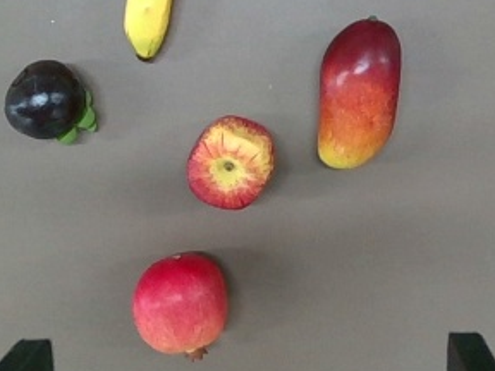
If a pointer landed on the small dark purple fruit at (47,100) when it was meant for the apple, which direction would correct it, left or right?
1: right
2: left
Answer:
1
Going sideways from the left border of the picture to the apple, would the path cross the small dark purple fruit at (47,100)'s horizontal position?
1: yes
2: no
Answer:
1
